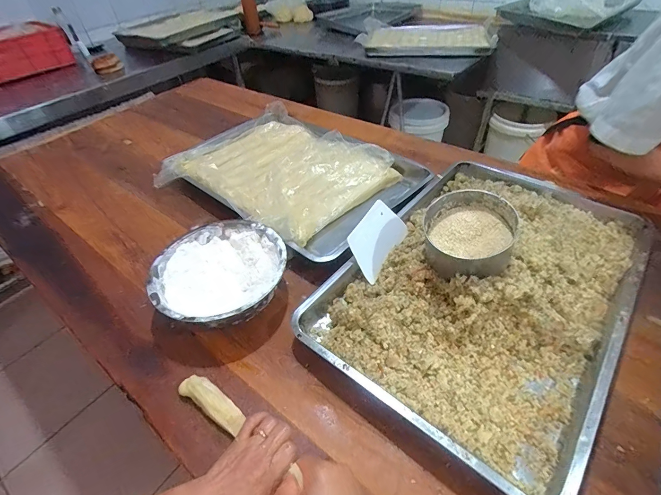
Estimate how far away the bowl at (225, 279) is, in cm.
60.7
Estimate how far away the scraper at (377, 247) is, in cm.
64.0
